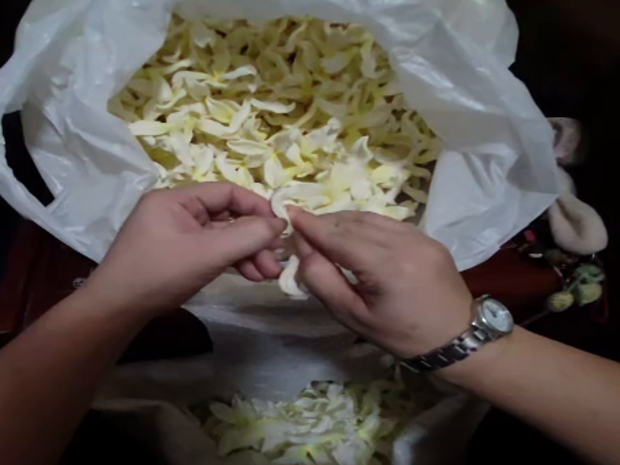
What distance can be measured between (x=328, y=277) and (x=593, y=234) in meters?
0.327

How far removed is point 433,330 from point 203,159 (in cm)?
34.5

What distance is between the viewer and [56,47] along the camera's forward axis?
0.370 metres

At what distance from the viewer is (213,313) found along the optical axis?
381 mm

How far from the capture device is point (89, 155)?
382 mm

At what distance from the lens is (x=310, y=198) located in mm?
462

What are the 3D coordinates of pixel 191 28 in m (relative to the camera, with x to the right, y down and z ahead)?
(-0.118, -0.259, 0.444)

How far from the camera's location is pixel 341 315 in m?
0.237

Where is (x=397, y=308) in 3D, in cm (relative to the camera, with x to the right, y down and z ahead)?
(4.3, 5.1, 21.9)

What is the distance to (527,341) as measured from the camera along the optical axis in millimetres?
244

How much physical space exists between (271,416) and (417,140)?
18.22 inches

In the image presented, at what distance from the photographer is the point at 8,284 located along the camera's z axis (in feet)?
1.393

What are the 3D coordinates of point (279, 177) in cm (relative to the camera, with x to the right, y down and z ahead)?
(-3.6, -8.0, 49.8)

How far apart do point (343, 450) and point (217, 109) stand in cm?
51.4

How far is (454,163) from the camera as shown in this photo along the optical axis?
0.448 metres

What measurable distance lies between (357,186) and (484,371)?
0.290m

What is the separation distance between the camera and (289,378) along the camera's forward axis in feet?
1.457
